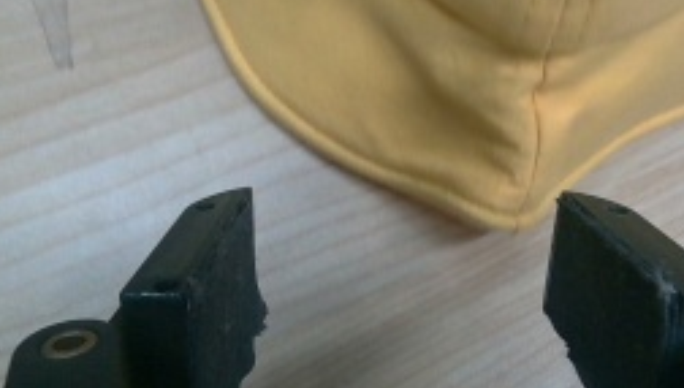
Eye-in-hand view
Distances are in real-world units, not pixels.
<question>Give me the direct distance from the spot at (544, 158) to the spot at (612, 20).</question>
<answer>3.0 centimeters</answer>
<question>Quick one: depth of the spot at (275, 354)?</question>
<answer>14.0 centimeters</answer>
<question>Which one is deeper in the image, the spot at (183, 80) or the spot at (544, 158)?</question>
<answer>The spot at (183, 80)</answer>
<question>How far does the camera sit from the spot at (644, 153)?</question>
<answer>16.3 centimeters</answer>
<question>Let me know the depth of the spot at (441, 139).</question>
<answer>13.8 centimeters</answer>
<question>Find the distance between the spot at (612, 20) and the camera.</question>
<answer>11.7 centimeters</answer>
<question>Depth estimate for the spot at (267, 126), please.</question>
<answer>16.2 centimeters</answer>
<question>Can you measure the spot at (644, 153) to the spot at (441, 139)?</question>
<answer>6.7 centimeters</answer>
